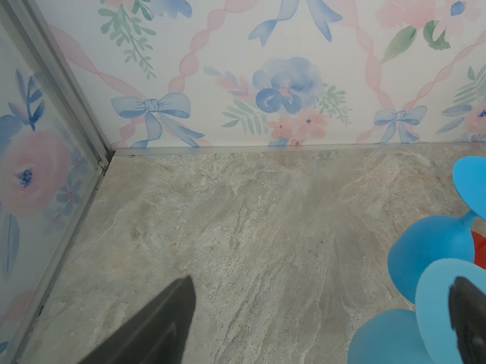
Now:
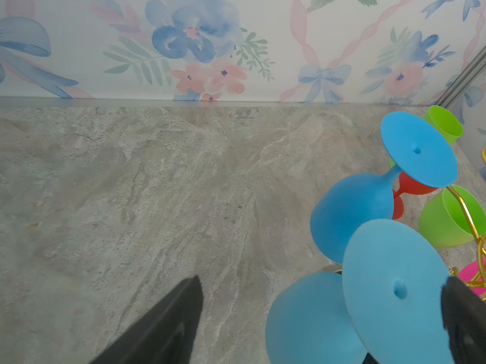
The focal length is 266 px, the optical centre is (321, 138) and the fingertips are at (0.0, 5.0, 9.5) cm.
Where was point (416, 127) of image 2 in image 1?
out of view
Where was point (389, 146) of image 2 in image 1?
[460, 190]
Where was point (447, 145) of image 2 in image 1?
out of view
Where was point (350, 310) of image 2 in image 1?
[425, 345]
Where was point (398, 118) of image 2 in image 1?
[470, 162]
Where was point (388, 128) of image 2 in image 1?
[459, 172]
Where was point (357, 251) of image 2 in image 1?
[426, 287]
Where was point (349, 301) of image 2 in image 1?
[423, 336]
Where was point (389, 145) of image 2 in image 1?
[461, 189]
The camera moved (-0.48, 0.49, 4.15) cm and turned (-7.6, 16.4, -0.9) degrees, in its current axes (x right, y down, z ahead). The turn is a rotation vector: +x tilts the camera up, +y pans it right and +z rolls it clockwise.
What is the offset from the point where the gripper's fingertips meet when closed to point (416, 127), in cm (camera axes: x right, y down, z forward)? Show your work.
Same point in image 1: out of view, so can't triangulate
Depth ≈ 24.3 cm
Right of the camera = (x − centre x) × depth / focal length = (416 − 321) × 24.3 / 266 = 8.7 cm
Down from the camera = (y − centre y) × depth / focal length = (127 − 138) × 24.3 / 266 = -1.0 cm
Offset = (right, down, depth) − fingertips = (8.7, -1.0, 24.3) − (0.0, 5.0, 9.5) = (8.7, -6.0, 14.8) cm
Between the fingers? no
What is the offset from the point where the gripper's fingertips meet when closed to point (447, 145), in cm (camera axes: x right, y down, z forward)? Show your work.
Same point in image 1: out of view, so can't triangulate
Depth ≈ 24.3 cm
Right of the camera = (x − centre x) × depth / focal length = (447 − 321) × 24.3 / 266 = 11.5 cm
Down from the camera = (y − centre y) × depth / focal length = (145 − 138) × 24.3 / 266 = 0.6 cm
Offset = (right, down, depth) − fingertips = (11.5, 0.6, 24.3) − (0.0, 5.0, 9.5) = (11.5, -4.4, 14.8) cm
Between the fingers? no
